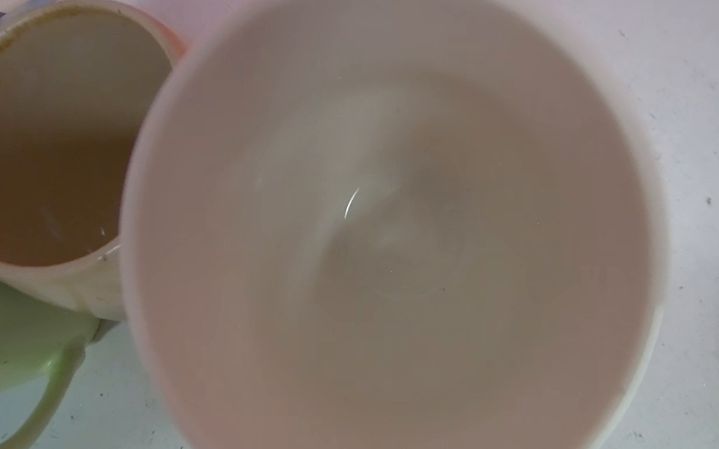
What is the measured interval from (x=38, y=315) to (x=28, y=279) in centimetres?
6.0

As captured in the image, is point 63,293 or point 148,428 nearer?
point 63,293

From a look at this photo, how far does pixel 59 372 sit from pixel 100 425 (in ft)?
0.130

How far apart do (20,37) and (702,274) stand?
27.2 cm

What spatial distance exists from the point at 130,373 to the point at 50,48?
0.135m

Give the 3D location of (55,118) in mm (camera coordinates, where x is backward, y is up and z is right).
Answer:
(-153, 36, -112)

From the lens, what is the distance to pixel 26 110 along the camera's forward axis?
0.480 ft

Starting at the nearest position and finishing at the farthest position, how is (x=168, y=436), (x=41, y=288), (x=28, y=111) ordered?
(x=41, y=288), (x=28, y=111), (x=168, y=436)

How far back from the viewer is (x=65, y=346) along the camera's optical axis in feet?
0.578

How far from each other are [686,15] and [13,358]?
1.083 ft

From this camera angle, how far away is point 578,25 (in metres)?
0.202

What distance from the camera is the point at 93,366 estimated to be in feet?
0.647

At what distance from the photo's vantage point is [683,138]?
0.180 meters

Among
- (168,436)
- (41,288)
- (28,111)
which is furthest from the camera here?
(168,436)

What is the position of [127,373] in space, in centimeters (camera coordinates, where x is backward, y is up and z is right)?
(-19.4, -6.9, -11.3)

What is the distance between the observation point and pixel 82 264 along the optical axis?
0.111 metres

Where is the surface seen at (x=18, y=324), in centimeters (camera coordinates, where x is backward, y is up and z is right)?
(-15.0, -3.6, -12.6)

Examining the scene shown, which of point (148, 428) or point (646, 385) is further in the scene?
point (148, 428)

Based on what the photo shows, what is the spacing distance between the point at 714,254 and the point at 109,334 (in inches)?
11.29

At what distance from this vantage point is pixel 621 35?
19.7cm

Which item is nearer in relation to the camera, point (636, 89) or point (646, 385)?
point (646, 385)

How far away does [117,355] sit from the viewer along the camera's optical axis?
0.644ft

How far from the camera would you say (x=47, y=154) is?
0.154m
